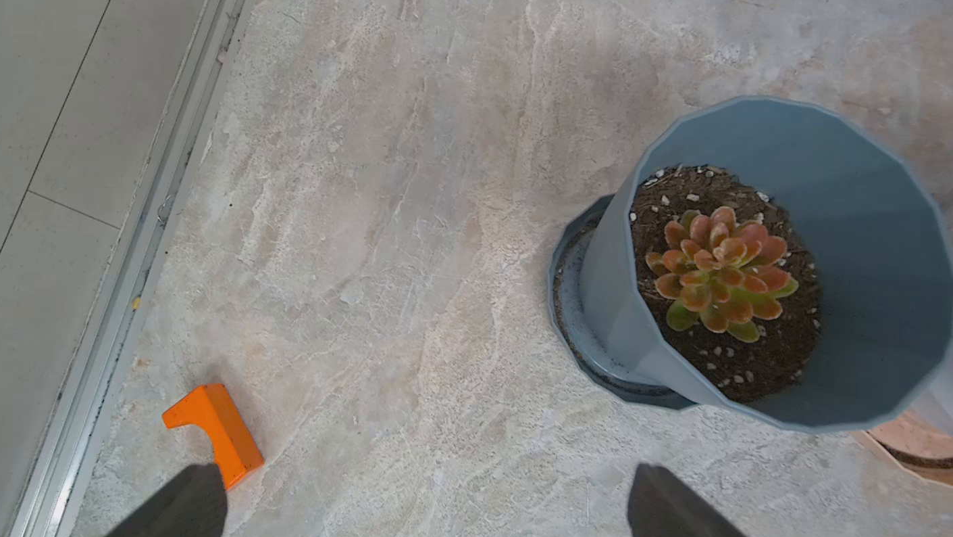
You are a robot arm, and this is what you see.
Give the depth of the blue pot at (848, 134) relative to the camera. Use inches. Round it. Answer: 8 inches
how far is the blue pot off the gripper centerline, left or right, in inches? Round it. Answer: 8 inches right
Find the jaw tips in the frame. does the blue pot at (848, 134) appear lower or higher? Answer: higher
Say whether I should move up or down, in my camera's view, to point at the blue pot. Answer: up
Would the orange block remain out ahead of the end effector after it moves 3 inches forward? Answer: yes
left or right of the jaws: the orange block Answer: left
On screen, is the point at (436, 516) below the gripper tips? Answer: yes
